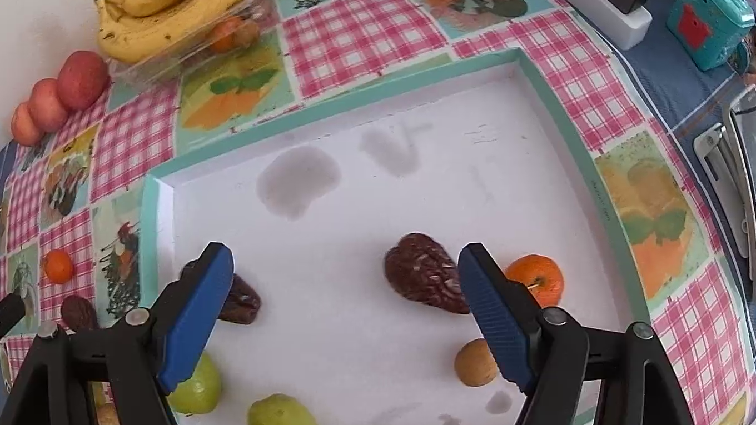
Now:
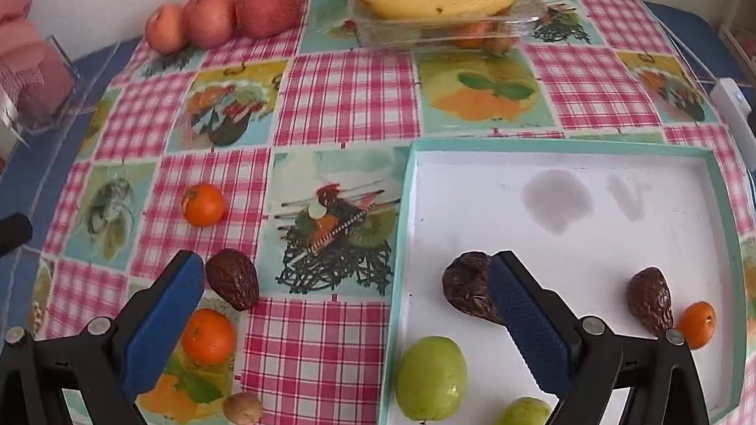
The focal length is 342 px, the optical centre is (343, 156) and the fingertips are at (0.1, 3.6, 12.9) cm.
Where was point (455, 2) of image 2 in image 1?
[179, 23]
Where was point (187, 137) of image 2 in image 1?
[48, 214]
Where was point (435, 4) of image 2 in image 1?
[163, 33]
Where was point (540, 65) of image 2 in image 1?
[292, 38]
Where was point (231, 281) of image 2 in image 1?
[74, 319]
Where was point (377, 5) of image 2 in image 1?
[122, 57]
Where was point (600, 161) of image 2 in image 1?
[348, 120]
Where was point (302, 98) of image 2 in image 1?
[104, 155]
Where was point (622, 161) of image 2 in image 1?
[380, 109]
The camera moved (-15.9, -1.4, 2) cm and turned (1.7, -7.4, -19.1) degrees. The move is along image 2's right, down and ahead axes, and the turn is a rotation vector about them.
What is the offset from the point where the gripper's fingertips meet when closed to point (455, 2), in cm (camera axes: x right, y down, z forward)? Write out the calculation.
Match in image 1: (179, 23)
Lens distortion: too large to triangulate
Depth ≈ 25.7 cm
Right of the camera ≈ 9.5 cm
Down from the camera ≈ -13.1 cm
From the fingertips = (right, down, depth) − fingertips = (9.5, -13.1, 25.7) − (0.1, 3.6, 12.9) = (9.4, -16.7, 12.8) cm
Between the fingers? no
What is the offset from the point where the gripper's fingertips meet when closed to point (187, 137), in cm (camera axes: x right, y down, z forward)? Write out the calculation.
Match in image 1: (48, 214)
Lens distortion: too large to triangulate
Depth ≈ 30.5 cm
Right of the camera ≈ -15.0 cm
Down from the camera ≈ -1.9 cm
From the fingertips = (right, down, depth) − fingertips = (-15.0, -1.9, 30.5) − (0.1, 3.6, 12.9) = (-15.1, -5.5, 17.6) cm
Between the fingers? no
